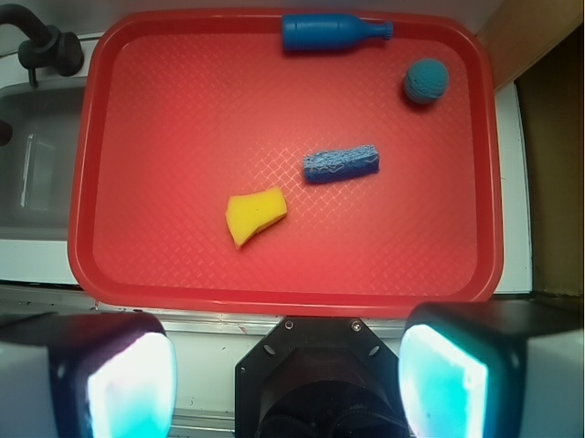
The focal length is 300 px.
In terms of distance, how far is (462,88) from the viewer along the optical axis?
0.301 metres

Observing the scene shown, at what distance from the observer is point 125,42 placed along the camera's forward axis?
31.1cm

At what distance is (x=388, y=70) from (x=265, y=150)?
15.4 cm

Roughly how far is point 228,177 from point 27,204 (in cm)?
22.7

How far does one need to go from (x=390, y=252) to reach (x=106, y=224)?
0.278 m

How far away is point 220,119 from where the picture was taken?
0.301 meters

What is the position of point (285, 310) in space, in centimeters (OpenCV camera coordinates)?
(0.7, 7.7, 26.6)

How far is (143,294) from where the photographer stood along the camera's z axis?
27.5 centimetres

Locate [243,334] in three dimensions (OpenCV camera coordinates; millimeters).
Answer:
(-33, 106, 285)

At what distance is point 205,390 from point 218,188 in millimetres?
194

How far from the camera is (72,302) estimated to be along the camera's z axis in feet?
0.974

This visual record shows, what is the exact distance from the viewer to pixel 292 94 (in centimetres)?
30.2

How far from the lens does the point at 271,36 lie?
0.309m

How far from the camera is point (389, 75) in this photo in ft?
0.996

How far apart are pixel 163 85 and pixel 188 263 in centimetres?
18.6

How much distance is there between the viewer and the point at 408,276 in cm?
28.1

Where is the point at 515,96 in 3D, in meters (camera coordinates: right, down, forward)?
(0.257, -0.137, 0.301)

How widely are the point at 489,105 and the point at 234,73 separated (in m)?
0.258
